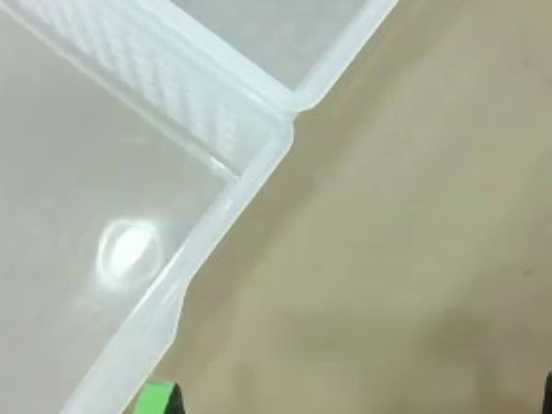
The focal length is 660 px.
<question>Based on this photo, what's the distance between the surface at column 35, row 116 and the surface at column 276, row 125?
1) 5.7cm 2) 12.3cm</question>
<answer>2</answer>
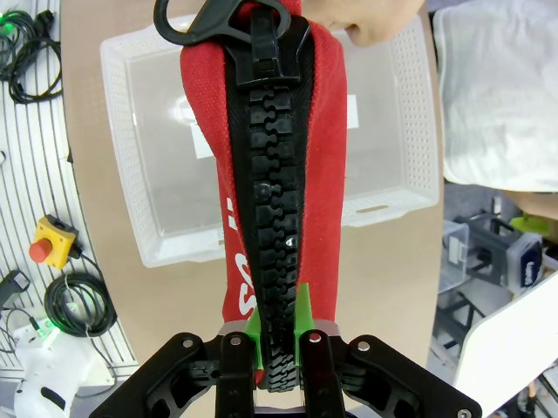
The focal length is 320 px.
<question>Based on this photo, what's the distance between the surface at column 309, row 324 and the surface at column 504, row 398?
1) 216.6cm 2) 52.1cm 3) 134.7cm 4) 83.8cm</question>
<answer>3</answer>
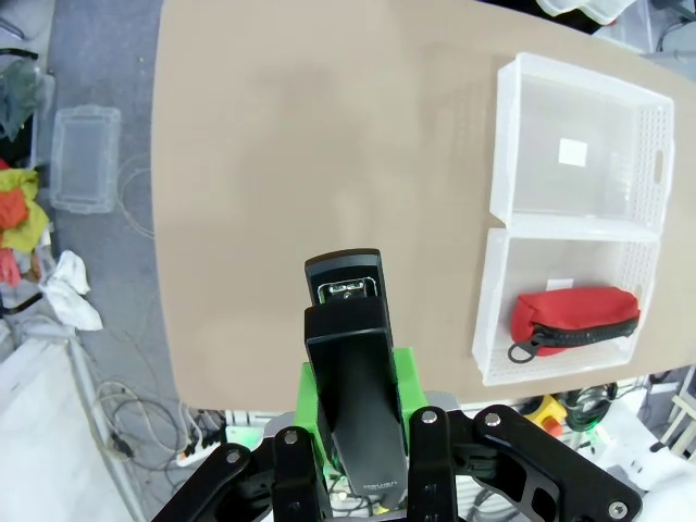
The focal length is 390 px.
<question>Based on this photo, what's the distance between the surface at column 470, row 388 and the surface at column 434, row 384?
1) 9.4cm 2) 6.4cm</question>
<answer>2</answer>
